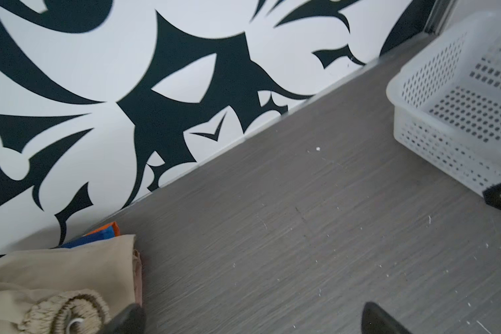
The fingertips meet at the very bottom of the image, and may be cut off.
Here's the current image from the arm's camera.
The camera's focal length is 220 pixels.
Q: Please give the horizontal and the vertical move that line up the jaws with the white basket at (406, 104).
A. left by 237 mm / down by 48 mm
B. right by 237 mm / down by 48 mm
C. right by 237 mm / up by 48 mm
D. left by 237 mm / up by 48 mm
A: C
